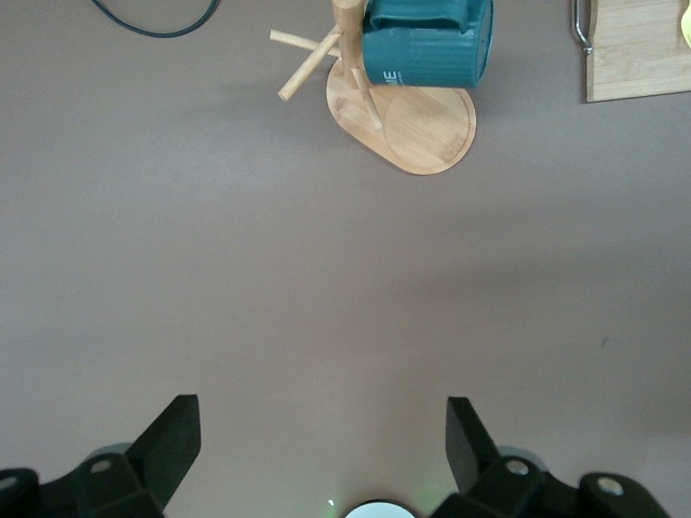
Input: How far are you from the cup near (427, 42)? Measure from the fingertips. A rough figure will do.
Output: around 0.31 metres
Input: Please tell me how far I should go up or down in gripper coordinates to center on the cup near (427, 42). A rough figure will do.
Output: 0.23 metres up
